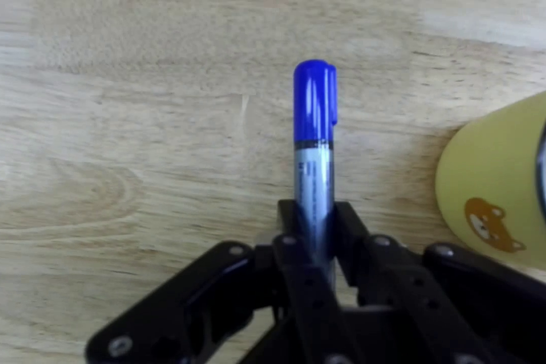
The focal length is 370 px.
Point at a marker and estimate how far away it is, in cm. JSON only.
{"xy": [314, 77], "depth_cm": 16.2}
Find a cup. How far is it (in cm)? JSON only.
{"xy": [504, 162], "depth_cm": 15.7}
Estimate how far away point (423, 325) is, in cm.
8.1
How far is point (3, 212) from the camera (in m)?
0.213
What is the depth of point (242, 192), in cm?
21.7
